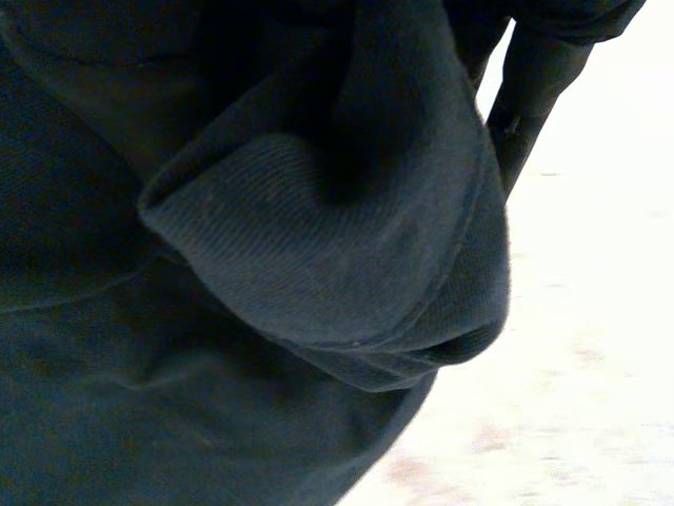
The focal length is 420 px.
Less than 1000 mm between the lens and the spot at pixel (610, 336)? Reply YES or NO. YES
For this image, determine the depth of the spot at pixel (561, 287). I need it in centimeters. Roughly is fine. 50 cm
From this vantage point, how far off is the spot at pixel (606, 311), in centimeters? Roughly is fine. 49 cm
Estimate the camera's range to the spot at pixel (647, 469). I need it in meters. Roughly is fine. 0.45 m
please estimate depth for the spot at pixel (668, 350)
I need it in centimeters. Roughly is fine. 47 cm
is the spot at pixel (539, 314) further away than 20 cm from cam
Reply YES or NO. YES
